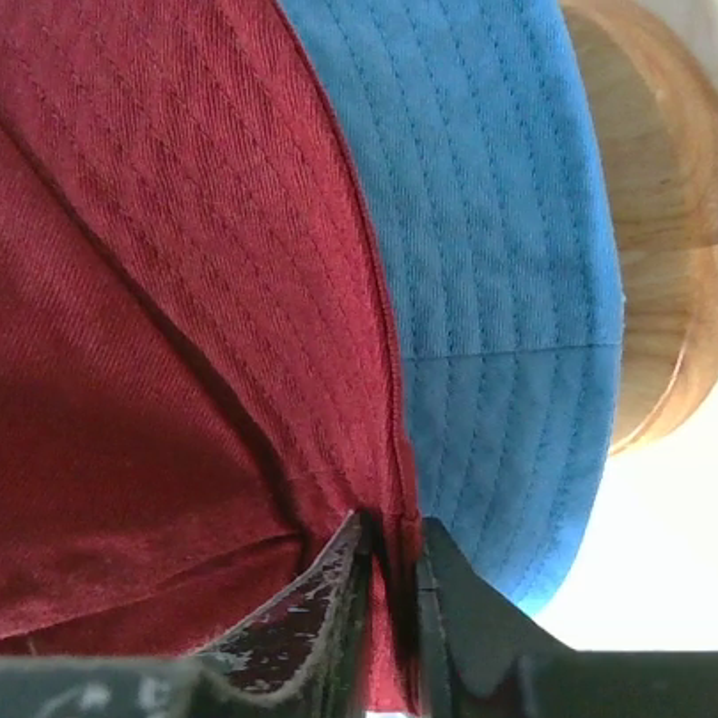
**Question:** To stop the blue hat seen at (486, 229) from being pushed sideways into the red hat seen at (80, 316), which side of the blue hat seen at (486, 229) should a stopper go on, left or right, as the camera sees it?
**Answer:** left

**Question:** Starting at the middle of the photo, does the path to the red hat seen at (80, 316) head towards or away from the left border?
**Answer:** towards

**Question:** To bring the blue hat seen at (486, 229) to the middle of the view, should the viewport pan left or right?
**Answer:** right

